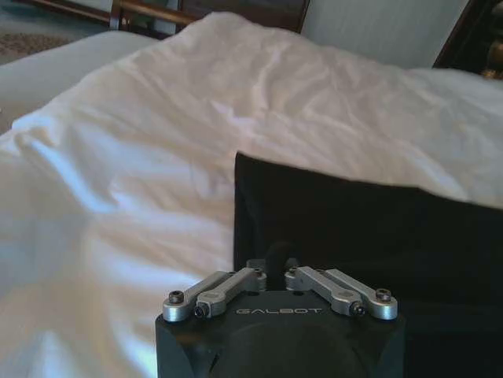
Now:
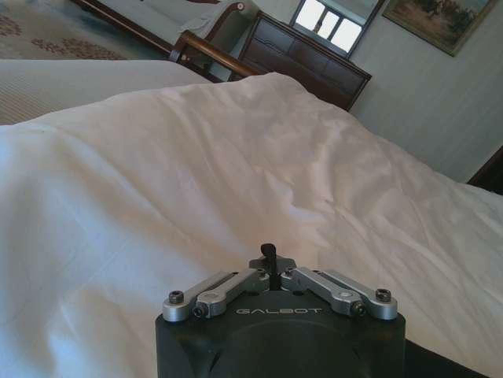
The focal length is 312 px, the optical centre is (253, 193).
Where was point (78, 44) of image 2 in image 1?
[14, 39]
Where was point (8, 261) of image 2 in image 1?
[79, 166]
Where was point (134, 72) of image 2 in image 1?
[84, 53]
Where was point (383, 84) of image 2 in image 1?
out of view
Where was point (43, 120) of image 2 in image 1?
[56, 102]
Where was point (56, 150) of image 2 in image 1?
[74, 114]
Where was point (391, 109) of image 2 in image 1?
[343, 14]
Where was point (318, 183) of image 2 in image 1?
[257, 99]
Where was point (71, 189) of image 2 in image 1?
[91, 131]
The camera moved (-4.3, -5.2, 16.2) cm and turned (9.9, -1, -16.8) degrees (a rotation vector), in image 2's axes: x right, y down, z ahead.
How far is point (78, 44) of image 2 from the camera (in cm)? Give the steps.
In image 1: (14, 39)
Lens distortion: small
Without the rotation = (14, 39) rotated by (-9.9, 1, 16.8) degrees = (83, 48)
Parallax in x = 83 − 78 = 5 px, too small to triangulate
Depth ≈ 231.5 cm
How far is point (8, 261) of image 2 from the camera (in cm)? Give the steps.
In image 1: (79, 166)
Lens distortion: small
Without the rotation = (79, 166) rotated by (-9.9, 1, 16.8) degrees = (95, 172)
Parallax in y = 172 − 261 = -89 px
Pixels from centre = 172 − 193 = -21 px
Depth = (focal length × move down − pixels from centre × move ahead) / parallax = (312 × (-5.2) − (-21) × 16.2) / (-89) = (-1622.4 − (-340.2)) / (-89) = -1282.2 / (-89) = 14.4 cm
